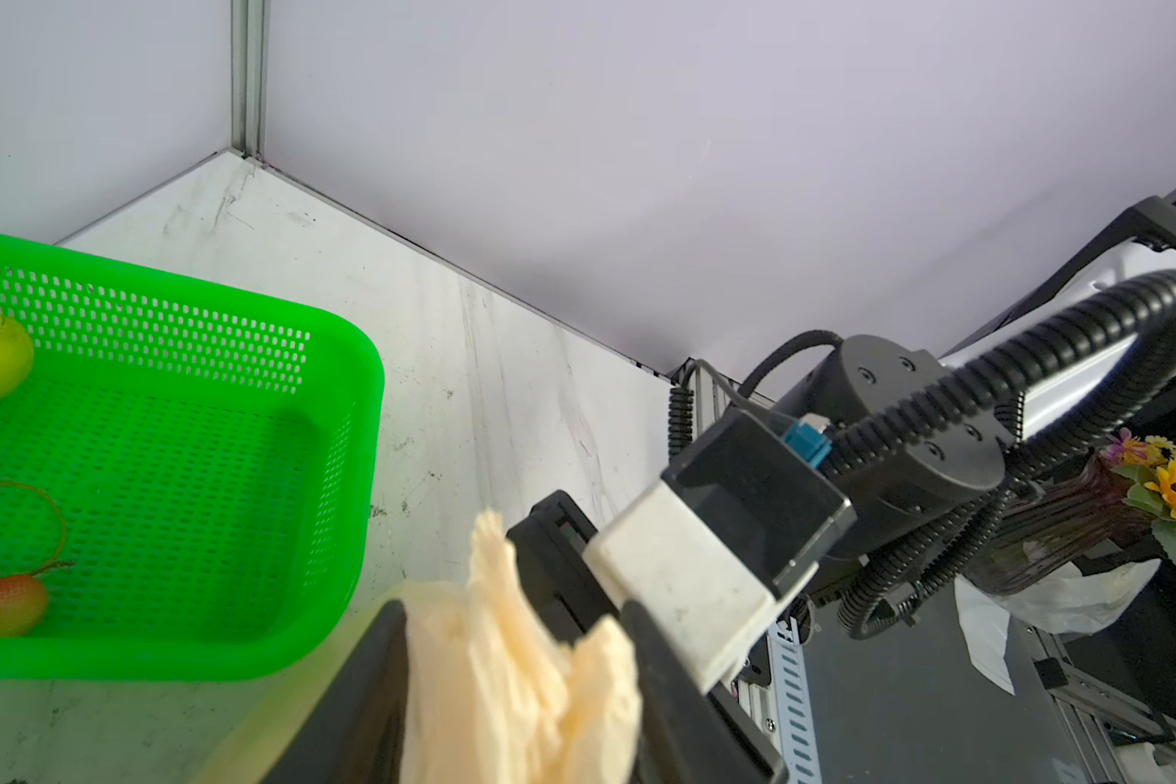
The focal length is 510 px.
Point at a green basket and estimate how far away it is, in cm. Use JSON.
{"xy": [193, 416], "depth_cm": 44.3}
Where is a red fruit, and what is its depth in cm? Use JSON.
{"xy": [3, 606], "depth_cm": 29.4}
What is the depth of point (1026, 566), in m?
0.667
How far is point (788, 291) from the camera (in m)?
0.690
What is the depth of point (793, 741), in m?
0.471
